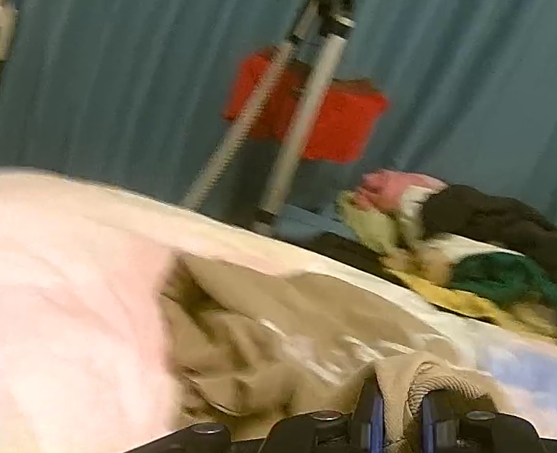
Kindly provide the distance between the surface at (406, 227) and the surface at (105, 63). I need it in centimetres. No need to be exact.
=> approximately 109 cm
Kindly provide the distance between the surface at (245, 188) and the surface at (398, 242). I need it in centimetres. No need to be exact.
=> approximately 46 cm
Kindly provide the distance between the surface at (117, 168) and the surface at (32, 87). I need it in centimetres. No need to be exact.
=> approximately 44 cm
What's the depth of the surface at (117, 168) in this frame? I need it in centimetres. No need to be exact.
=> approximately 174 cm
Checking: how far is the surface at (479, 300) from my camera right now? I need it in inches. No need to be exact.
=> approximately 47 in
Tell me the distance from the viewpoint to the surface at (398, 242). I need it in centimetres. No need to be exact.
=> approximately 139 cm
